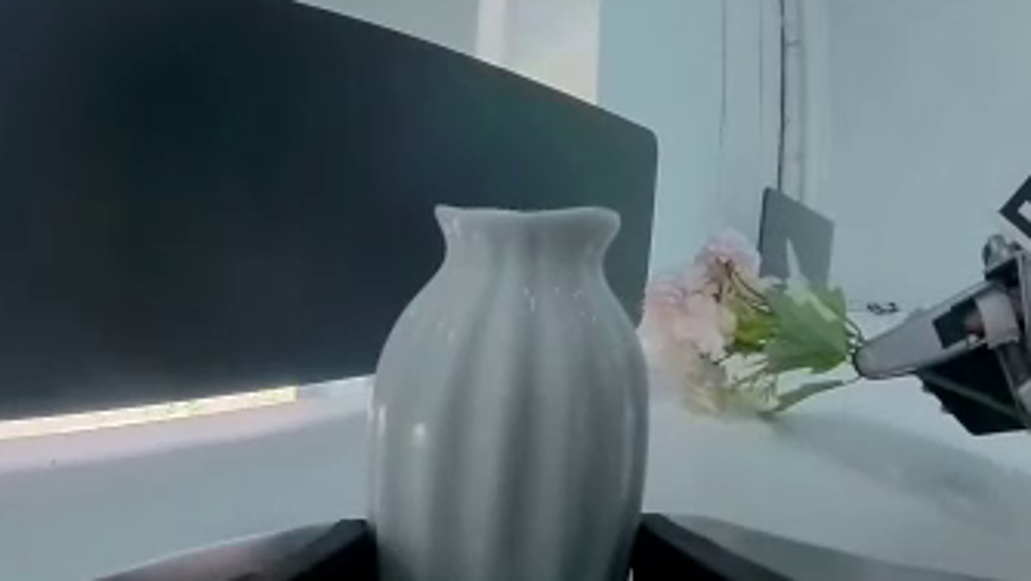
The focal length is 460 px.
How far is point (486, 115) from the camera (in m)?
0.337
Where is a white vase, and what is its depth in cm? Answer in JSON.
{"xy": [513, 378], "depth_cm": 6.9}
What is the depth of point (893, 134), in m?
1.250
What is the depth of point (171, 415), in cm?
23.7
